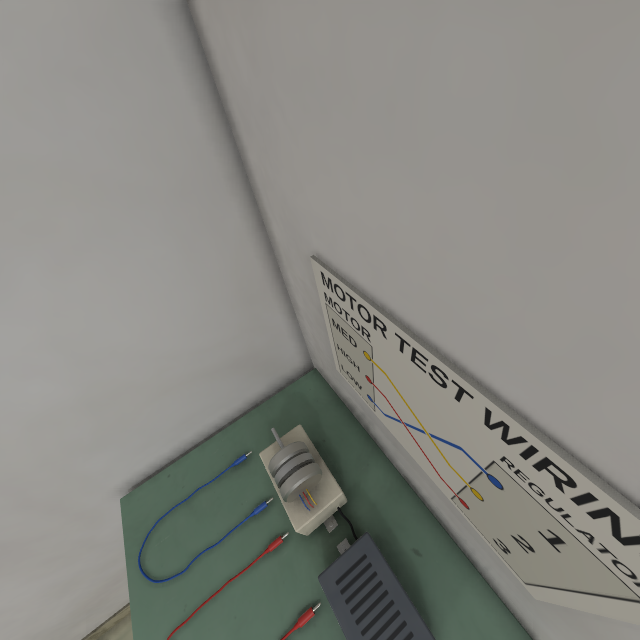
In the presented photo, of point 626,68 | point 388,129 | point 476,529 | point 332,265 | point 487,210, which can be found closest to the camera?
point 626,68

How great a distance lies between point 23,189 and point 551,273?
0.509m

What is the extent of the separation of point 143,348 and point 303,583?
1.794ft

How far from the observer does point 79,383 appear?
1.586 ft

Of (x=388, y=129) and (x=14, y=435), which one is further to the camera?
(x=14, y=435)

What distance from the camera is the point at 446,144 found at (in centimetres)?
14.3

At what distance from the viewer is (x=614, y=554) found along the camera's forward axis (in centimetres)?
18.5

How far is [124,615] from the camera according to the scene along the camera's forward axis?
114.2cm

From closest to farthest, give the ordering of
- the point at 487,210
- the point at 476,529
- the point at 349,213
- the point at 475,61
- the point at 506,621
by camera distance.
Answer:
the point at 475,61, the point at 487,210, the point at 349,213, the point at 476,529, the point at 506,621

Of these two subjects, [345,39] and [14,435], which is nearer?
[345,39]

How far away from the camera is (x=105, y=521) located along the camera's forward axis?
2.428 ft

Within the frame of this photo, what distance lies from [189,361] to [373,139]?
0.558 meters

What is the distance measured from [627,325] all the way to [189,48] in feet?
1.583

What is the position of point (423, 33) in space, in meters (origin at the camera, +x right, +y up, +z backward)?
(0.047, 0.131, -0.125)

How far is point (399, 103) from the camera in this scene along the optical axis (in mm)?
153

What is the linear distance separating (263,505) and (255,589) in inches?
5.36

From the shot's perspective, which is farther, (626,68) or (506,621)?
(506,621)

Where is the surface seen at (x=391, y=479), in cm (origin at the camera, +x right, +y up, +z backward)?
(16.2, -36.1, -61.7)

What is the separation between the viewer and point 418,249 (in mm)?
201

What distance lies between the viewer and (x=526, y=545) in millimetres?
284

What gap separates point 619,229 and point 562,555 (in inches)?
11.45

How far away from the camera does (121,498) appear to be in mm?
688

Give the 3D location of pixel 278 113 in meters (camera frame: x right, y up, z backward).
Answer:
(-0.040, 0.201, -0.265)
